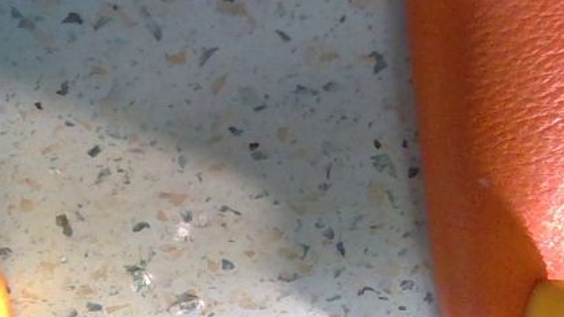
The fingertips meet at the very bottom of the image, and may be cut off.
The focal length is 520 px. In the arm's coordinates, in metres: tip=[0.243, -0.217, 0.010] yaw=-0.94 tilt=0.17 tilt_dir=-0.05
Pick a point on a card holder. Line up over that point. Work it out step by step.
Card holder: pixel (553, 87)
Going straight down, the gripper lands at: (264, 289)
Offset right in the picture ≈ 0.040 m
Offset up in the picture ≈ 0.043 m
Picture right, in the arm's axes = (cos(yaw), sin(yaw)) = (cos(-0.94), sin(-0.94)) = (0.590, -0.808)
Picture up, in the arm's axes = (-sin(yaw), cos(yaw)) = (0.808, 0.590)
Move = offset right · picture right + offset up · picture up = 0.040 · (0.590, -0.808) + 0.043 · (0.808, 0.590) = (0.058, -0.007) m
Goal = tip + move = (0.243, -0.217) + (0.058, -0.007) = (0.301, -0.224) m
Distance to move = √(0.058² + (-0.007)²) = 0.058 m
Lined up already (within 0.02 m)? 0.058 ≥ 0.02, so no
